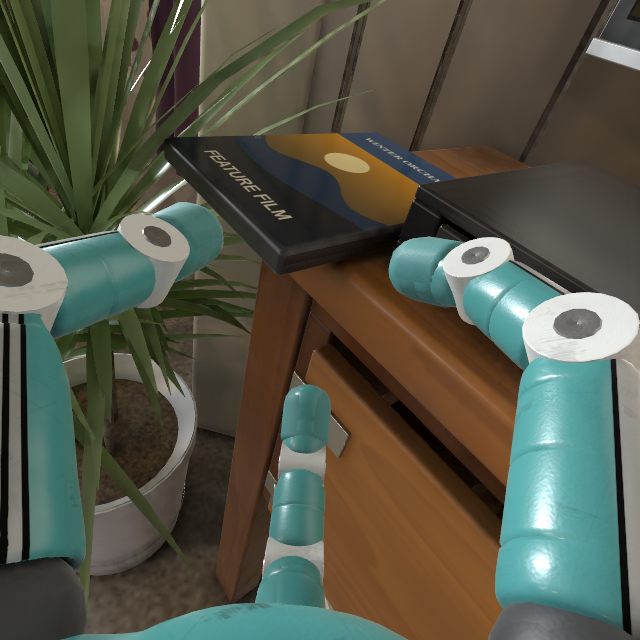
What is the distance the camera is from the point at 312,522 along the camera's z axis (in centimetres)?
13.4

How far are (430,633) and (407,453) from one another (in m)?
0.127

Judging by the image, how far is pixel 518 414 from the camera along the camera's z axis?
0.070m

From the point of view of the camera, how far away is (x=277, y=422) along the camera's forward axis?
37.9cm

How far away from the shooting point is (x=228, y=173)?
238mm

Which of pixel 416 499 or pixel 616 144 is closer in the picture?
pixel 416 499

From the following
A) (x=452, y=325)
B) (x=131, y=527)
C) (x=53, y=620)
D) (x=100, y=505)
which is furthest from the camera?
(x=131, y=527)

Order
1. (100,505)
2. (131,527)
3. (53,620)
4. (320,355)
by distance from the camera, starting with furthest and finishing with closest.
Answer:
(131,527)
(100,505)
(320,355)
(53,620)

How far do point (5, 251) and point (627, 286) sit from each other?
0.670ft

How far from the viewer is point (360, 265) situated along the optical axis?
0.732 ft

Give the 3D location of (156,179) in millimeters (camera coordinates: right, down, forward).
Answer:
(-131, -113, 338)

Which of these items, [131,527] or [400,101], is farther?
[131,527]

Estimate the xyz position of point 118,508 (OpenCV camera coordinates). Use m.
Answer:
(-0.257, 0.240, 0.535)

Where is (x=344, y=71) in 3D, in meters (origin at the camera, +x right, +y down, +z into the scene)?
(0.028, -0.285, 0.481)

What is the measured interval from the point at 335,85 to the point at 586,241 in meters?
0.391

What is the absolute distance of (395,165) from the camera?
0.309m

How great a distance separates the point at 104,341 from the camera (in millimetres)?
381

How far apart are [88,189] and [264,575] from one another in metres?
0.311

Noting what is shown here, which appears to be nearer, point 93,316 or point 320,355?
point 93,316

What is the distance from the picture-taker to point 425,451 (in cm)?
23.1

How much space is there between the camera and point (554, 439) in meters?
0.059

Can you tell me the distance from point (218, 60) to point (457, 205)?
0.417m

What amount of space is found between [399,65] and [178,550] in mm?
610
